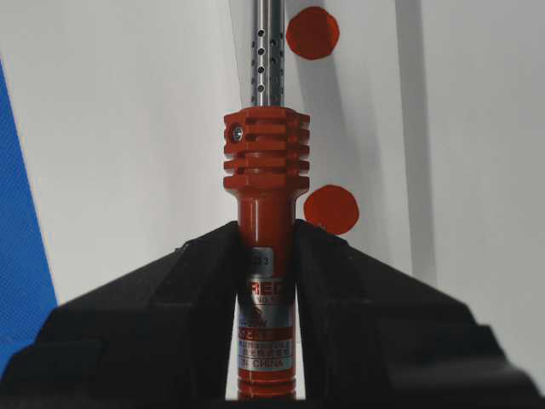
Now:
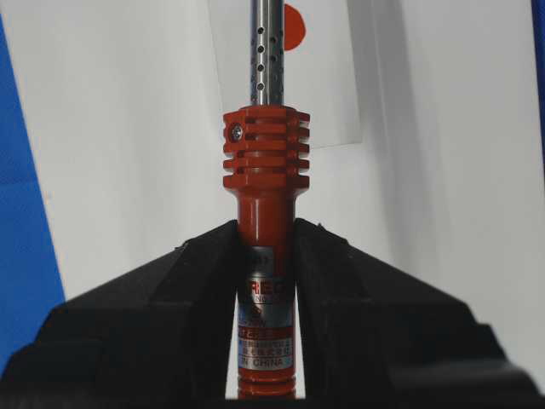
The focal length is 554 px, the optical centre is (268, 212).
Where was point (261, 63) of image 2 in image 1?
moved
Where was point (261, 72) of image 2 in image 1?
moved
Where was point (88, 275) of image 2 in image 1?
out of view
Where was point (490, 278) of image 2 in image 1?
out of view
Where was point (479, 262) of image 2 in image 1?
out of view
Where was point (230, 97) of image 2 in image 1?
hidden
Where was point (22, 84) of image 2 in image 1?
[49, 244]
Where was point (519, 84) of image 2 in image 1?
out of view
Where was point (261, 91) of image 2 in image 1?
moved
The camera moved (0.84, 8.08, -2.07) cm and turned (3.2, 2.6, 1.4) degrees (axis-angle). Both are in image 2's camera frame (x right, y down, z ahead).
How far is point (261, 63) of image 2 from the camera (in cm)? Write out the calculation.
Same point in image 1: it moved, so can't triangulate
Depth: about 15.3 cm
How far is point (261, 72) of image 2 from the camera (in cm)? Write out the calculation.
Same point in image 1: it moved, so can't triangulate
Depth: about 15.3 cm
